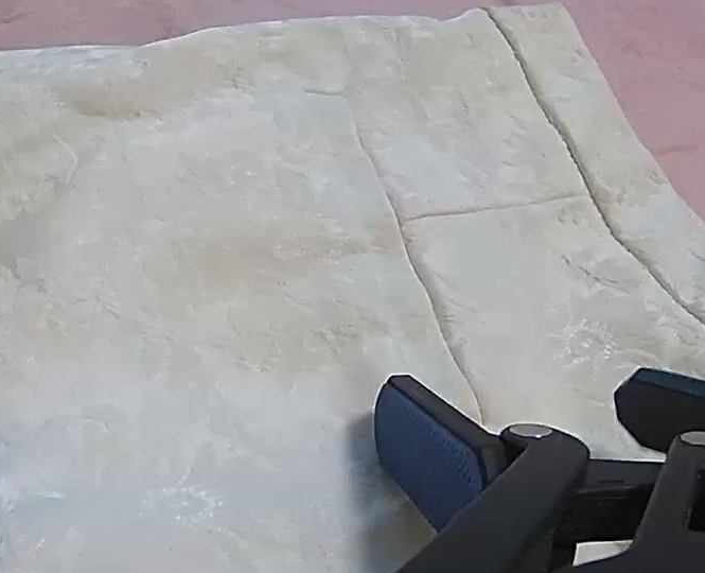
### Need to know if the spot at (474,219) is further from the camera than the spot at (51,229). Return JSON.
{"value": true}

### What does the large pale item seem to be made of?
It seems to be made of soft fabric.

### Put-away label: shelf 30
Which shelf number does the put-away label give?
The label gives shelf 30.

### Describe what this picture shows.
A cream-coloured piece of cloth with visible seams or creases lies on a pink surface, with a dark gripper at the lower right.

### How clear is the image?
It is evenly lit but a bit soft, with fine details looking smeared.

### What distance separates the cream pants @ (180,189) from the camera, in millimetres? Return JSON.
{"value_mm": 197}

